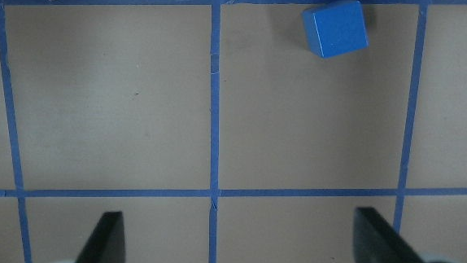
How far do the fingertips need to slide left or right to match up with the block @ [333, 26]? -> 11.4 cm to the right.
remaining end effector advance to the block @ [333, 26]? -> 23.6 cm.
